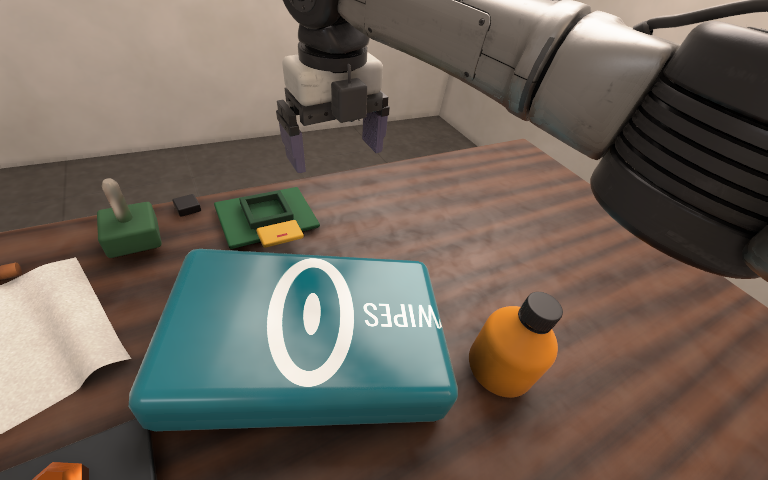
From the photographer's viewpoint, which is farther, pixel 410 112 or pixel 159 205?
pixel 410 112

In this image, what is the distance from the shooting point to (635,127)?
0.192m

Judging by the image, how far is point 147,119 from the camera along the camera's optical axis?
5.796 ft

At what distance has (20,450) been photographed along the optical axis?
305mm

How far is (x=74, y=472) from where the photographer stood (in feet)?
0.860

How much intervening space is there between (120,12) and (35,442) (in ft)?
5.783

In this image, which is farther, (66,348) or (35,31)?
(35,31)

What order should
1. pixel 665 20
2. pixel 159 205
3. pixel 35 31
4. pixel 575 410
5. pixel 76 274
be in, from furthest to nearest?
pixel 35 31 > pixel 159 205 > pixel 76 274 > pixel 575 410 > pixel 665 20

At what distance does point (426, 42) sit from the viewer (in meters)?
0.272

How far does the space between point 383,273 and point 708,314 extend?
19.67 inches

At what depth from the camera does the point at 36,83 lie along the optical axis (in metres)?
1.484

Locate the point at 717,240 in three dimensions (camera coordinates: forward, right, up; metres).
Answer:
(0.166, 0.152, 0.000)

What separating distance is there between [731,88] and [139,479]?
44.4cm

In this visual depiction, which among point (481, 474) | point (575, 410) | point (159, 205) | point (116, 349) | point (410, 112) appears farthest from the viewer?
point (410, 112)

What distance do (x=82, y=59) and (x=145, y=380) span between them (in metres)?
1.825

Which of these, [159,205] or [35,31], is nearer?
[159,205]

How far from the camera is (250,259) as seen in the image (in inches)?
15.71

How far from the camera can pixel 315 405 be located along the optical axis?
0.307m

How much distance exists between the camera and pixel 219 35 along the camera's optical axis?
5.521 ft

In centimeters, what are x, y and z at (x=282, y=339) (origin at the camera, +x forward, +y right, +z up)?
(33.6, -9.4, -9.2)

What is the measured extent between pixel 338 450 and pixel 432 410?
3.77 inches

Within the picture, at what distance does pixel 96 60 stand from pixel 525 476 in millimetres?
2039

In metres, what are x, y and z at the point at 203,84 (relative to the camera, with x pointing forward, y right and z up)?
(1.785, -0.885, 0.763)
